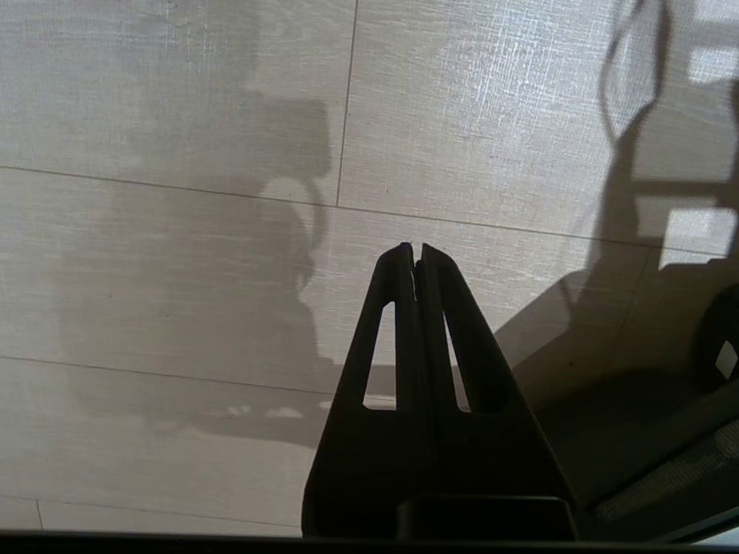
1. farther from camera: the surface at column 339, row 45 or the surface at column 138, row 250?
surface at column 138, row 250
2. So how far away from us is the surface at column 379, row 184 in this picture? I need it in inches. Digits only.
16.9
3. How far from the camera would you say the surface at column 245, row 257 is? I need it in inches. Digits only.
18.1
4. How far from the surface at column 379, row 184 is the surface at column 0, row 406? I need it in inches. Digits only.
18.7
5. Distance of the surface at column 67, row 40 relative to the surface at column 138, row 250? I need it in inches. Digits only.
6.9
6. Please compare the surface at column 0, row 406 and the surface at column 67, row 40 and say which is nearer to the camera.
surface at column 67, row 40
7. how far is it the surface at column 245, row 257 to the surface at column 339, row 45
I need it in inches. Digits only.
7.8
